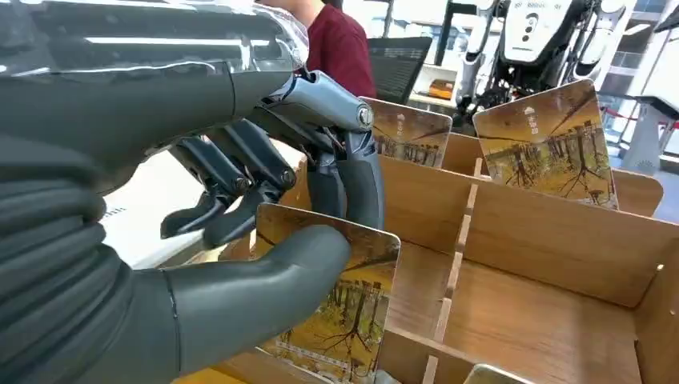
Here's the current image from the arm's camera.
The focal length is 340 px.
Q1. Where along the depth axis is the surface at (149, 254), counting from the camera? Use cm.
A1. 21.2

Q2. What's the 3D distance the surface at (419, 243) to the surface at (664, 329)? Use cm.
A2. 11.2

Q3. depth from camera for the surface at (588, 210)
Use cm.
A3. 16.1

